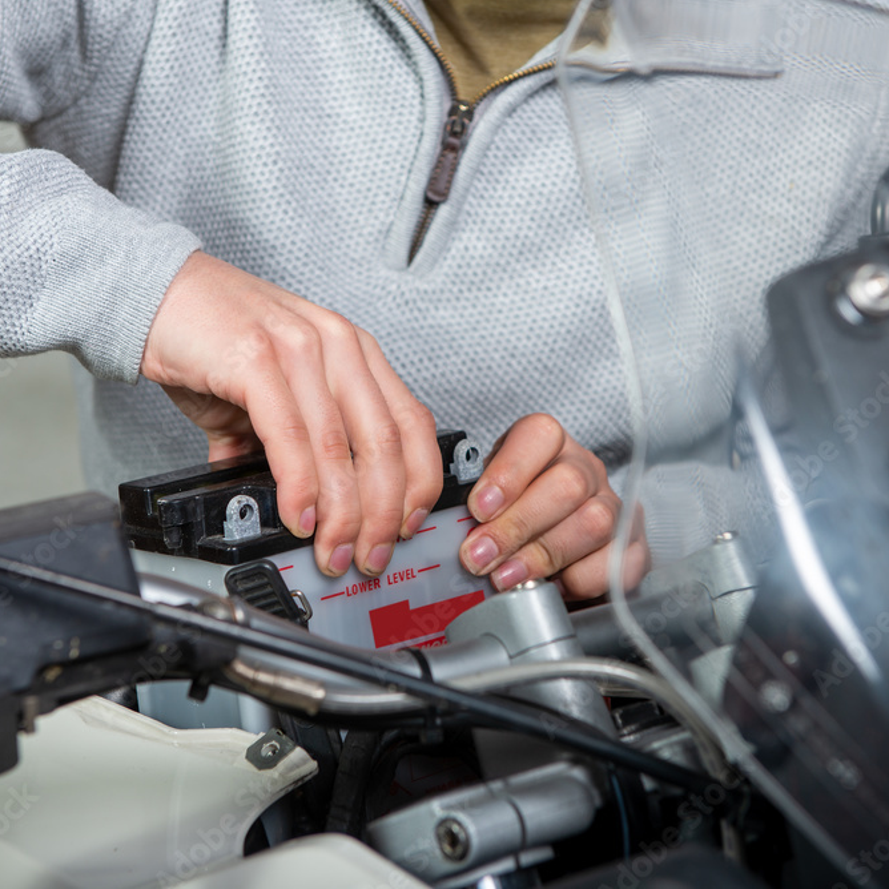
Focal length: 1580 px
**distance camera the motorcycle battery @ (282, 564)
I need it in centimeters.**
61.0 cm or so.

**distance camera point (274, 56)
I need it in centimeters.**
81.8 cm or so.

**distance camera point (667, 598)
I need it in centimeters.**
47.8 cm or so.

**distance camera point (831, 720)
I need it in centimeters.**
43.8 cm or so.

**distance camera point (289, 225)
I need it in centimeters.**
82.2 cm or so.

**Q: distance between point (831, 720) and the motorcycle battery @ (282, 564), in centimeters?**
24.8 cm

